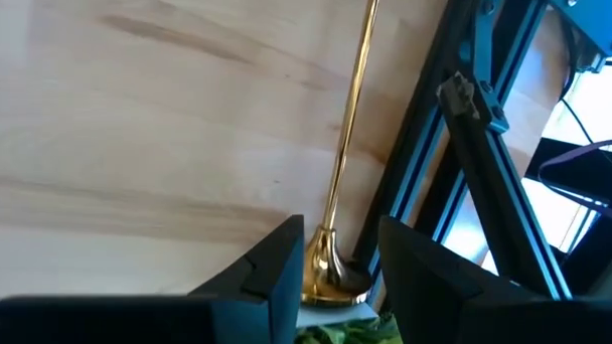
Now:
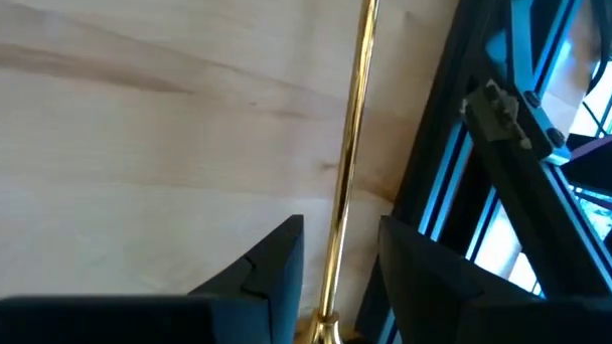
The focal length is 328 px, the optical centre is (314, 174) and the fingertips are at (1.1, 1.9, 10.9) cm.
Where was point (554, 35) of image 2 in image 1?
[518, 45]
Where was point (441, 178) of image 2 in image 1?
[419, 149]
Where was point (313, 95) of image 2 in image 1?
[329, 74]
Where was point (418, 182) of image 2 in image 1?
[401, 149]
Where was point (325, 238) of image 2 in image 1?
[329, 179]
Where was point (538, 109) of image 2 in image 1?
[488, 93]
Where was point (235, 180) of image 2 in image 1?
[270, 127]
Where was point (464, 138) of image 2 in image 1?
[439, 119]
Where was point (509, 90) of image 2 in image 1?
[470, 78]
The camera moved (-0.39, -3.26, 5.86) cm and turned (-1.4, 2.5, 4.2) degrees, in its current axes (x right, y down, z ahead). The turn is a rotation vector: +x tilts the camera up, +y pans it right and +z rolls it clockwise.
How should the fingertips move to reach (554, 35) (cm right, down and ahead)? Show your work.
Same point in image 1: (518, 45)
Lens distortion: small
Without the rotation = (518, 45) rotated by (1.4, -2.5, -4.2) degrees = (491, 25)
Shift in x = 491 − 554 = -63 px
Pixels from centre = 491 − 314 = 177 px
Depth = (focal length × move right − pixels from centre × move ahead) ÷ shift = (328 × (-0.39) − 177 × 5.86) ÷ (-63) = (-127.92 − 1037.22) ÷ (-63) = -1165.14 ÷ (-63) = 18.5 cm
Right of the camera ≈ 13.7 cm
Down from the camera ≈ -8.0 cm
From the fingertips = (right, down, depth) − fingertips = (13.7, -8.0, 18.5) − (1.1, 1.9, 10.9) = (12.6, -9.9, 7.6) cm
Between the fingers? no
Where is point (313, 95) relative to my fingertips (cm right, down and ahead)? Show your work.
Same point in image 1: (329, 74)
Lens distortion: small
Without the rotation = (329, 74) rotated by (1.4, -2.5, -4.2) degrees = (307, 65)
Shift in y = 65 − 95 = -30 px
Pixels from centre = 65 − 174 = -109 px
Depth = (focal length × move down − pixels from centre × move ahead) ÷ shift = (328 × (-3.26) − (-109) × 5.86) ÷ (-30) = (-1069.28 − (-638.74)) ÷ (-30) = -430.54 ÷ (-30) = 14.4 cm
Right of the camera = (x − centre x) × depth ÷ focal length = (313 − 314) × 14.4 ÷ 328 = 0.0 cm
Down from the camera = (y − centre y) × depth ÷ focal length = (95 − 174) × 14.4 ÷ 328 = -3.5 cm
From the fingertips = (right, down, depth) − fingertips = (0.0, -3.5, 14.4) − (1.1, 1.9, 10.9) = (-1.1, -5.4, 3.5) cm
Between the fingers? no
